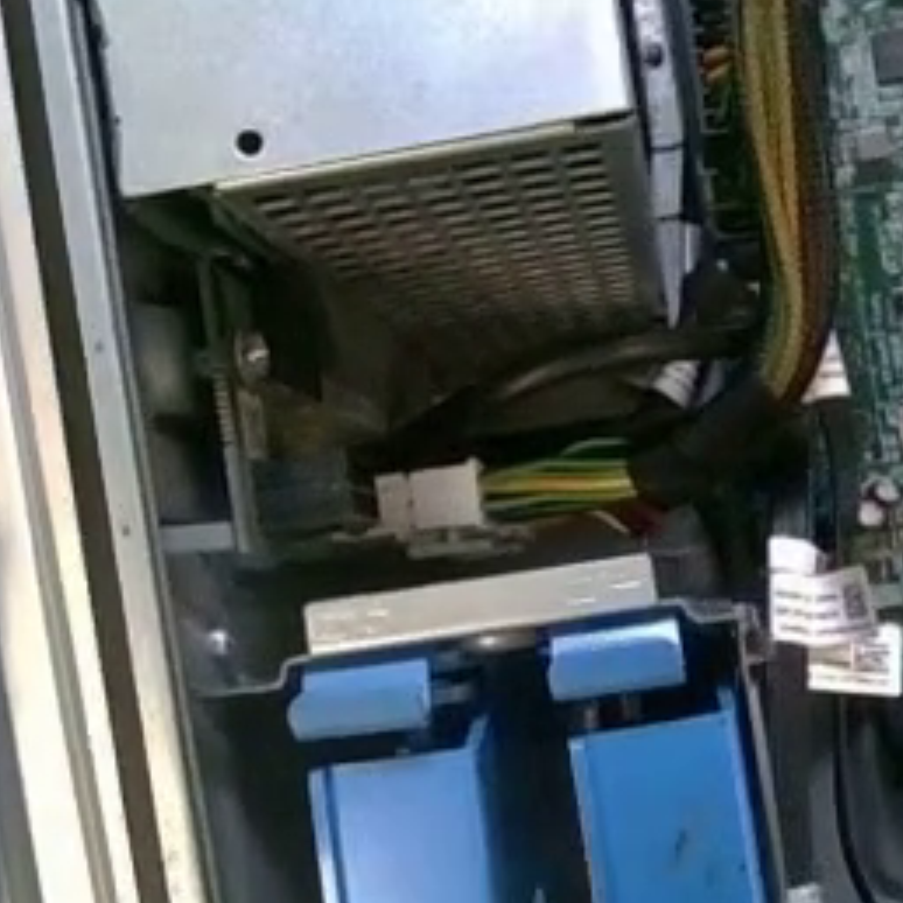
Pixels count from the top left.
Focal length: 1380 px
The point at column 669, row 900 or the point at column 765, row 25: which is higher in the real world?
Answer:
the point at column 669, row 900
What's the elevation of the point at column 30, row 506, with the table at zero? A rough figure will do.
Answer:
0 mm
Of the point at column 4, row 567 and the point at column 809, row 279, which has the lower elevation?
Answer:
the point at column 4, row 567
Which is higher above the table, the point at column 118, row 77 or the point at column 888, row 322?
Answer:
the point at column 118, row 77
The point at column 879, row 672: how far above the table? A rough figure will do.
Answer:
75 mm
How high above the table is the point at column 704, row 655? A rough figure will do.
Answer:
150 mm
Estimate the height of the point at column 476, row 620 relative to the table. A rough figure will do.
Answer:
155 mm
